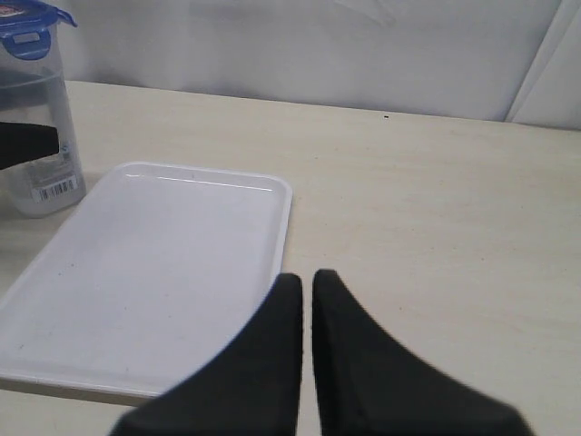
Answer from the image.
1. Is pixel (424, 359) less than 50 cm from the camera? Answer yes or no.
Yes
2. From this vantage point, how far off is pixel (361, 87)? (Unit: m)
Roughly 0.671 m.
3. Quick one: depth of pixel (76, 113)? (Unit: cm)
Looks like 60.9 cm.
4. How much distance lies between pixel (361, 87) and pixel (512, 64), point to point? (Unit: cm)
They're about 20.6 cm apart.
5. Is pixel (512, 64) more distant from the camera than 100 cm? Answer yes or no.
No
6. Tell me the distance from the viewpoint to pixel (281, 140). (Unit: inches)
Roughly 23.1 in from the viewpoint.
